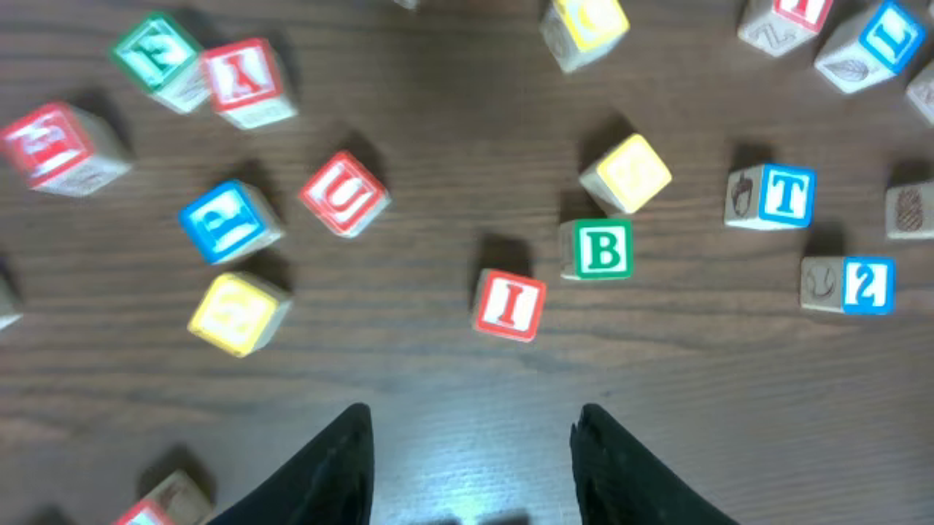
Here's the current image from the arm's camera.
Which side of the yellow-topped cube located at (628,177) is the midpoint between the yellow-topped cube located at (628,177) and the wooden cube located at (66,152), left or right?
Left
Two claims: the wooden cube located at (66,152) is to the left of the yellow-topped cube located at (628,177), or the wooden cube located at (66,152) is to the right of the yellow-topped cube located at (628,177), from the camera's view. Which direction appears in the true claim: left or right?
Left
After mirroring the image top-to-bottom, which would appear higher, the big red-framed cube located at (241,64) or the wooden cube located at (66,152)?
The wooden cube
